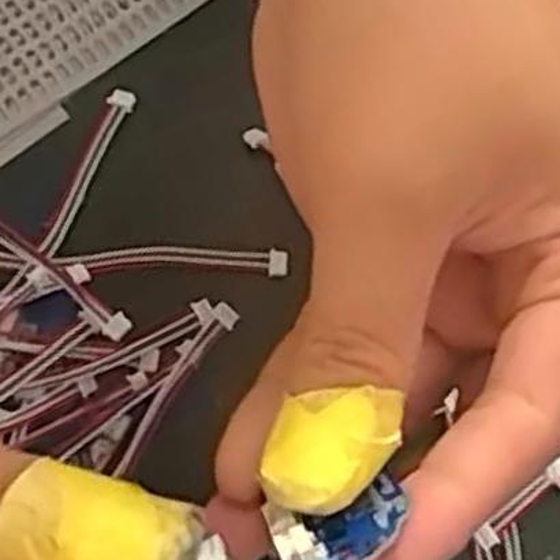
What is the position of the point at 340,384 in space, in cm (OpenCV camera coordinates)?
(1.0, 1.7, 16.6)

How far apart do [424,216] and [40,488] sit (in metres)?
0.072

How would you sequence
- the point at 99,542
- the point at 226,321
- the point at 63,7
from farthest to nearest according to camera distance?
the point at 63,7, the point at 226,321, the point at 99,542

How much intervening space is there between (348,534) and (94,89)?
0.532 feet

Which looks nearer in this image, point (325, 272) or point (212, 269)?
point (325, 272)

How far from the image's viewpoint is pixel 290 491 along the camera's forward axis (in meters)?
0.162

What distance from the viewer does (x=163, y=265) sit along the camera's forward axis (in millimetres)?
269

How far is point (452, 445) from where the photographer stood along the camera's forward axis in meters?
0.167

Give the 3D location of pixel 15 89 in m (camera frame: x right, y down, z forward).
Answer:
(-0.070, -0.051, 0.283)

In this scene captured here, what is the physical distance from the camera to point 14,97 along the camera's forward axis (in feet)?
0.925

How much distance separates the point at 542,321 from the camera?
168 millimetres

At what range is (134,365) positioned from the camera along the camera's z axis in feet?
0.852

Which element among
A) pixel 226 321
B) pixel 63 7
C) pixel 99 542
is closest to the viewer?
pixel 99 542

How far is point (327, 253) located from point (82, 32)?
148 millimetres

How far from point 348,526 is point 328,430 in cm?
1.5

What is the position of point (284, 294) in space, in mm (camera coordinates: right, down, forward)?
(1, 4, 266)

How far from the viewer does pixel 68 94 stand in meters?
0.283

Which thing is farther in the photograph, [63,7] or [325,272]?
[63,7]

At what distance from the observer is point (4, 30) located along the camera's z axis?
0.287m

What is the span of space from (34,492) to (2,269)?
0.389ft

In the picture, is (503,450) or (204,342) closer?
(503,450)

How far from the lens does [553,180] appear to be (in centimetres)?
17.1

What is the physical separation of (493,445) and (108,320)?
12.2 cm
